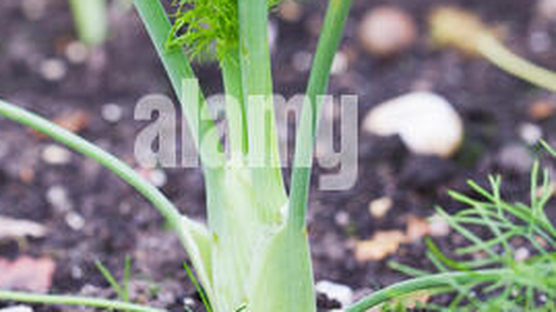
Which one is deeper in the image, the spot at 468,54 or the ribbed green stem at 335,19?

the spot at 468,54

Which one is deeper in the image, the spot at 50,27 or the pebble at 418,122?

the spot at 50,27

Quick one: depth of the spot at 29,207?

75.8 cm

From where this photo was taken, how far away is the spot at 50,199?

76.5 cm

